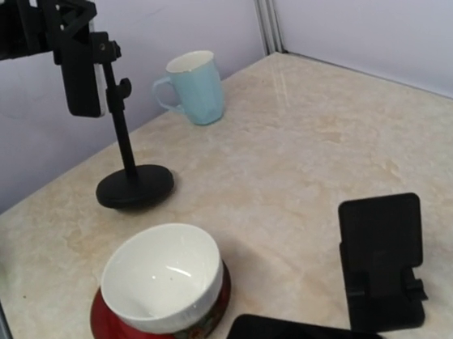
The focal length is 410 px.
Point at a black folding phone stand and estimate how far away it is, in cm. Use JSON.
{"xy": [381, 226], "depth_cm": 33.5}
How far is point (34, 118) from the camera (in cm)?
66.8
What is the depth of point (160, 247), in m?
0.429
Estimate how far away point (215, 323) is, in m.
0.384
